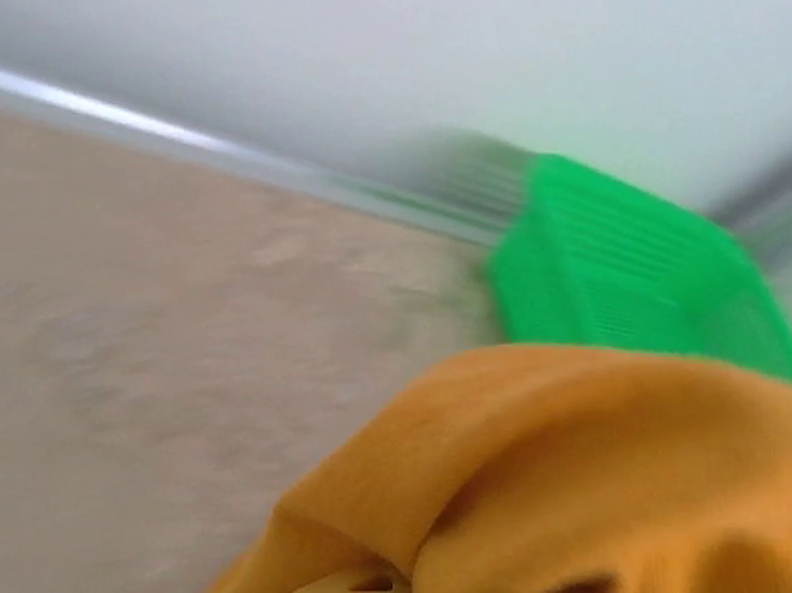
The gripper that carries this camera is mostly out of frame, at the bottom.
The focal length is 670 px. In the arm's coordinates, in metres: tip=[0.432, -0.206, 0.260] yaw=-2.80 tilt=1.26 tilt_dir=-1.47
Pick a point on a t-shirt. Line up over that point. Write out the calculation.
T-shirt: at (654, 489)
Spot straight below the gripper: (429, 575)
Gap right in the image ≈ 0.002 m
Gap up in the image ≈ -0.002 m
Image right, in the arm's axes = (cos(yaw), sin(yaw)) = (cos(-2.80), sin(-2.80)) = (-0.942, -0.335)
Image up, in the arm's axes = (-sin(yaw), cos(yaw)) = (0.335, -0.942)
Move = gap right × image right + gap up × image up = 0.002 × (-0.942, -0.335) + (-0.002) × (0.335, -0.942) = (-0.003, 0.001) m
New position = tip + move = (0.432, -0.206) + (-0.003, 0.001) = (0.429, -0.205) m
Distance to move = √((-0.003)² + 0.001²) = 0.003 m
Lined up before moving (within 0.02 m)? 0.003 < 0.02, so yes
